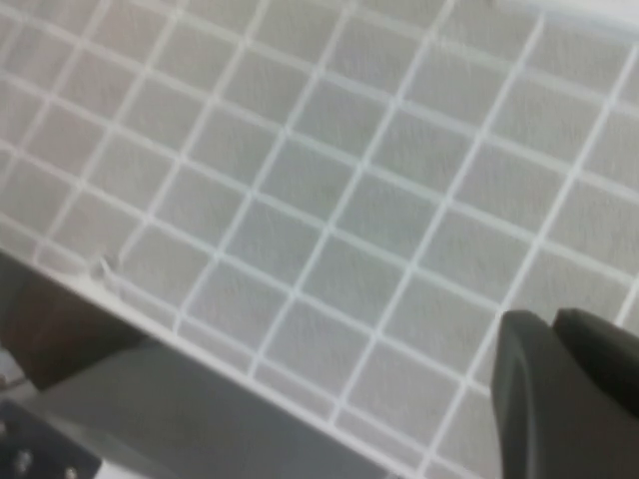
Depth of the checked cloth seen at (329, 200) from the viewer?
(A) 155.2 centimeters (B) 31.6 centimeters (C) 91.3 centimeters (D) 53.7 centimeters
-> B
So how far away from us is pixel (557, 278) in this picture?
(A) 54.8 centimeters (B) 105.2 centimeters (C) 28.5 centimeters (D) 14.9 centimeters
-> C
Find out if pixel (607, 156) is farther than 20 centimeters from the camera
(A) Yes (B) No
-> A
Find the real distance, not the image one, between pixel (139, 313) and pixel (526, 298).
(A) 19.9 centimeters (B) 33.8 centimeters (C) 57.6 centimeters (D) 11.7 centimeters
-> A
